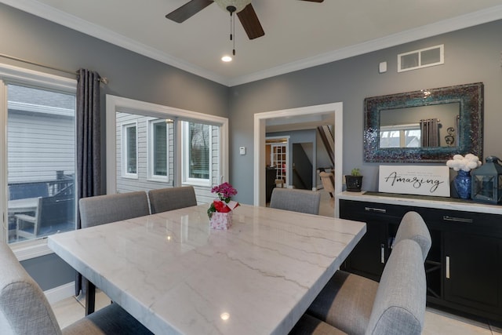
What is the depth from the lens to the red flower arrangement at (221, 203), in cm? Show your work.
Edge pixels: (230, 183), (208, 217)
Actual span parallel to the image plane ~ 26.4 cm
Span in pixels = sqrt((230 - 208)**2 + (217 - 183)**2) = 40 px
Focal length ~ 240 px
Depth = focal length * actual span / span in pixels = 240 * 26.4 / 40 = 158.4 cm
